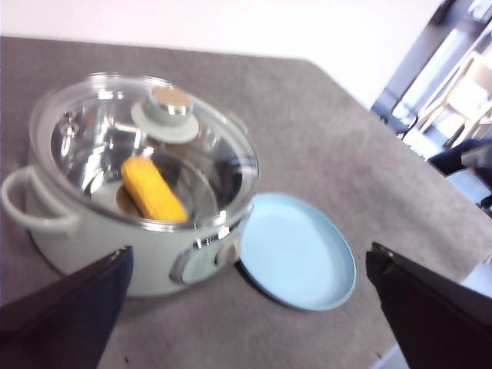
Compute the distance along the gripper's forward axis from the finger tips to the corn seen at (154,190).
0.265 meters
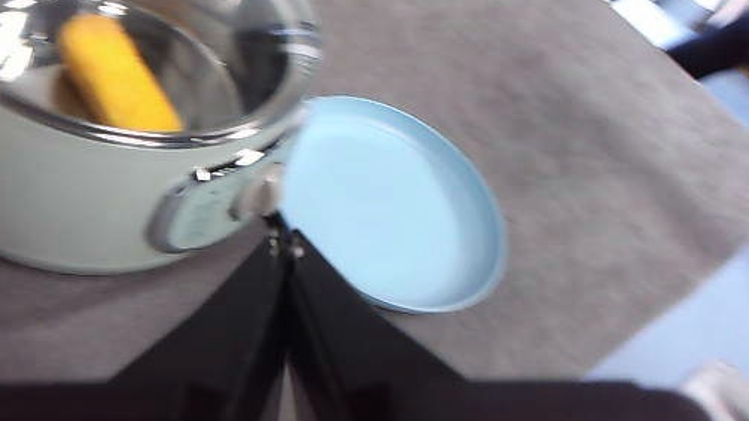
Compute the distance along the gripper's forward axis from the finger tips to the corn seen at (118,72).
0.284 meters
